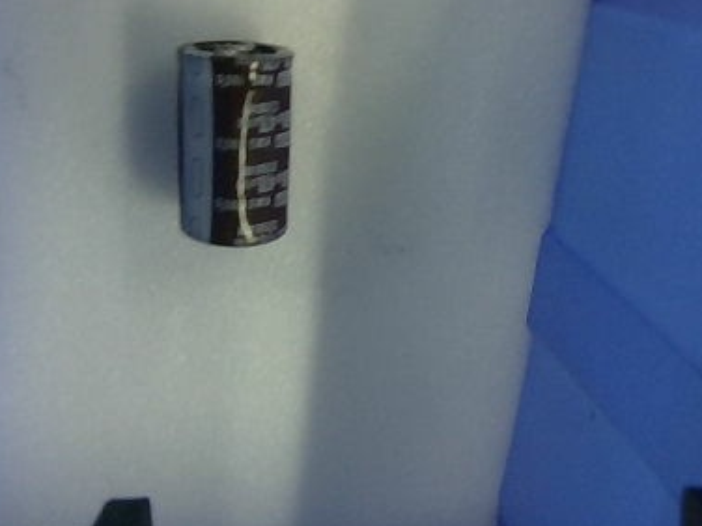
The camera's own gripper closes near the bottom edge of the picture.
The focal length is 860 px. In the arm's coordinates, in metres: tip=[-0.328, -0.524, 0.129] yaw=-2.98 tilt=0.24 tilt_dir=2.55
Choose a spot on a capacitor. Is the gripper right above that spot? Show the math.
Capacitor: at (236, 81)
Spot straight below the gripper: (315, 277)
Offset right in the picture ~ -0.024 m
Offset up in the picture ~ 0.069 m
Picture right, in the arm's axes = (cos(yaw), sin(yaw)) = (cos(-2.98), sin(-2.98)) = (-0.987, -0.161)
Picture up, in the arm's axes = (-sin(yaw), cos(yaw)) = (0.161, -0.987)
Move = offset right * picture right + offset up * picture up = -0.024 * (-0.987, -0.161) + 0.069 * (0.161, -0.987) = (0.035, -0.064) m
Target = tip + move = (-0.328, -0.524) + (0.035, -0.064) = (-0.293, -0.588) m
Distance to move = sqrt(0.035**2 + (-0.064)**2) = 0.073 m
Lined up (within 0.02 m)? 0.073 >= 0.02, so no
